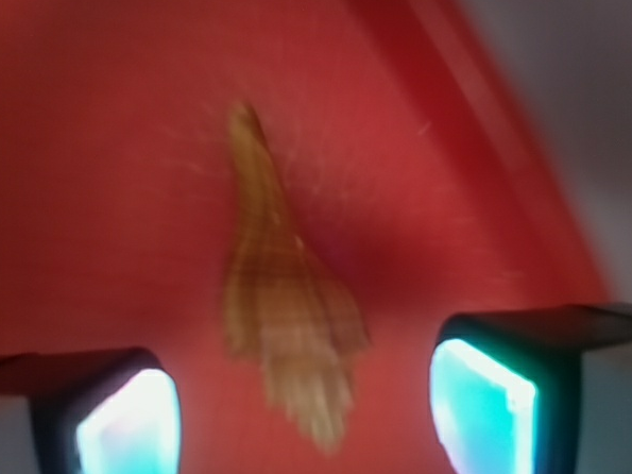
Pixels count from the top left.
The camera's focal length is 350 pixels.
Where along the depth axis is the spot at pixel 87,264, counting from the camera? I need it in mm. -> 89
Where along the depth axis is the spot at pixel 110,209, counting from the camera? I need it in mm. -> 92
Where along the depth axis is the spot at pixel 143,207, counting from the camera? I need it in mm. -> 95
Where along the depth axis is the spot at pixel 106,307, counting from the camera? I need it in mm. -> 89
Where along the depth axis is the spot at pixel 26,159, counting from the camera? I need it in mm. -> 85
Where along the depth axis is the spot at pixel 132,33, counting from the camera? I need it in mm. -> 90
